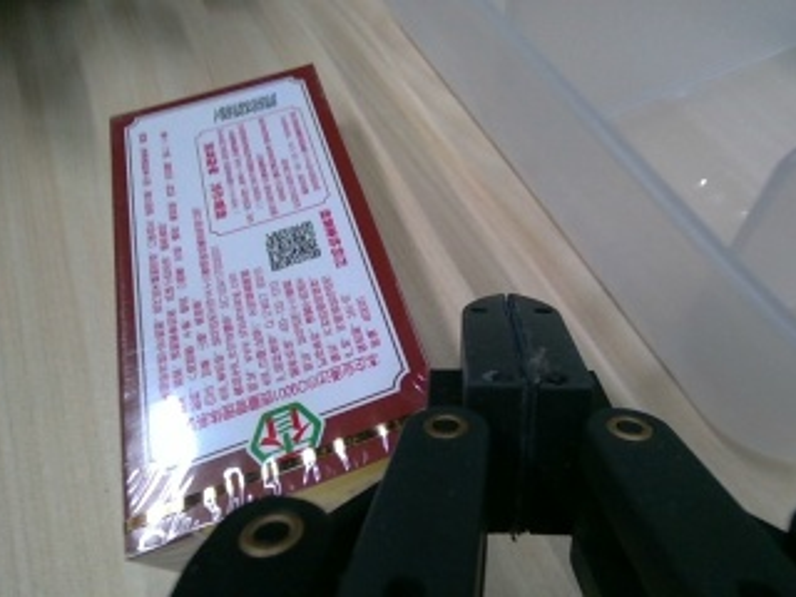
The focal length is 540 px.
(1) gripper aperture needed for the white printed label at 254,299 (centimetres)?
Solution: about 4.9 cm
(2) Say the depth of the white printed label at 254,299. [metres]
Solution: about 0.115 m
